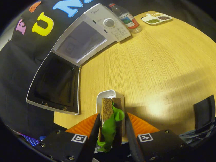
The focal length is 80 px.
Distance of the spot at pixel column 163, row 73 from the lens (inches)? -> Around 7.5 in
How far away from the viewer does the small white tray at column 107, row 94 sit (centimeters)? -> Around 25.6 cm
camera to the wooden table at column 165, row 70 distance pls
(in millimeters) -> Around 189 mm
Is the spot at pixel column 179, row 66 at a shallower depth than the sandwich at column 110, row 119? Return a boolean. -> False
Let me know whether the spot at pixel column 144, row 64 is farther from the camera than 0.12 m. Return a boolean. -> True
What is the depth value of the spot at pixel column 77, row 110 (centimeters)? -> Around 36.6 cm
